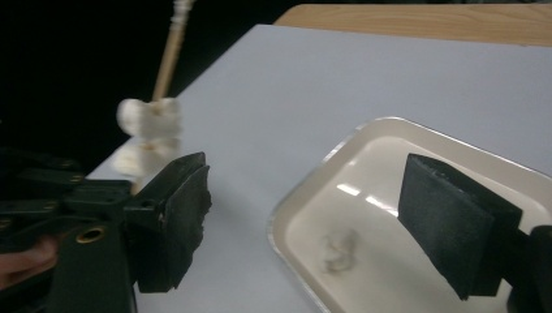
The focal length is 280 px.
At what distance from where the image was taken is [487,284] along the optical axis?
6.9 cm

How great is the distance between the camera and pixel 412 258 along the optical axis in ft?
0.60

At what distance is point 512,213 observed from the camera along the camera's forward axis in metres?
0.06

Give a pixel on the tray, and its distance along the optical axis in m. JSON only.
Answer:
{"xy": [280, 221], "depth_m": 0.232}

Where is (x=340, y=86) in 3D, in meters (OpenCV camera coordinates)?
(0.074, -0.079, 0.322)

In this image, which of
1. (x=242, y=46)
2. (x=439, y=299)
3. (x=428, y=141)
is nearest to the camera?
(x=439, y=299)

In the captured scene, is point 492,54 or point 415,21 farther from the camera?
point 415,21

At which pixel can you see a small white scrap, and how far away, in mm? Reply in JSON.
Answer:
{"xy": [339, 251], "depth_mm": 205}

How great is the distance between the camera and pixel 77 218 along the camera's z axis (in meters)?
0.16

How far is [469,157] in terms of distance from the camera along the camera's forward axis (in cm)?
19.9

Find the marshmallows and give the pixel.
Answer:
(150, 118)

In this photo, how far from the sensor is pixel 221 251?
252 millimetres

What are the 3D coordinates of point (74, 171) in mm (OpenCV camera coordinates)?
(-136, 10, 190)

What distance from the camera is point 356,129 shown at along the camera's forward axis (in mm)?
248

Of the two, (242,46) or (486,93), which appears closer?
(486,93)

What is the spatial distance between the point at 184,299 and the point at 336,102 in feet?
0.79

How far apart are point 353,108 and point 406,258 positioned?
0.16 m

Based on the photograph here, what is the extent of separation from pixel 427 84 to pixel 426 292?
7.54 inches

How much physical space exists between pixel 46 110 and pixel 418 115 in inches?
34.50

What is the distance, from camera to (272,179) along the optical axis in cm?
27.8
